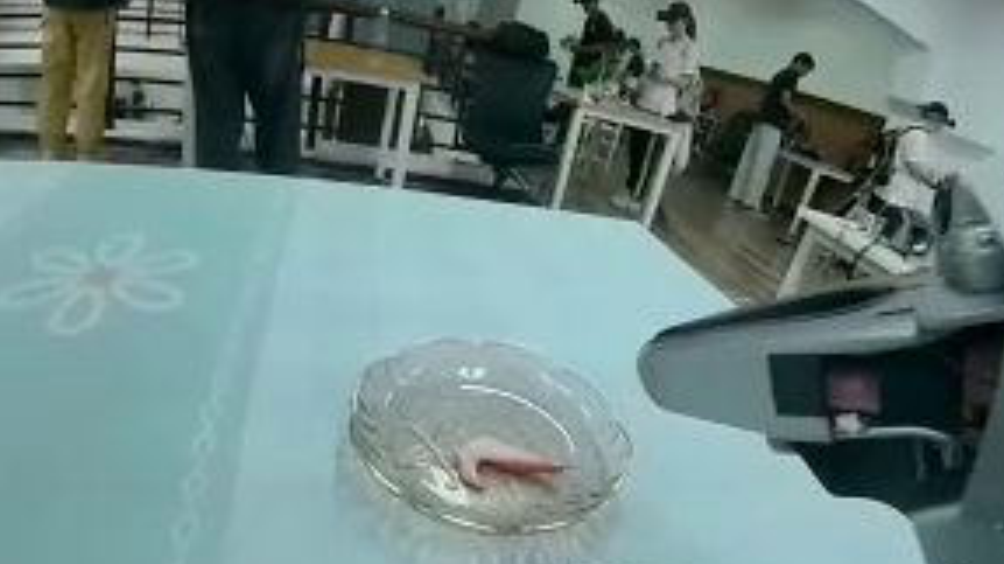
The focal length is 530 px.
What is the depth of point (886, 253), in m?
1.27
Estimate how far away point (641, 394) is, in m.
0.40
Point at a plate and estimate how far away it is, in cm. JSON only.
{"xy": [432, 397], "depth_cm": 30.9}
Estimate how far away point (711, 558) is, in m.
0.27
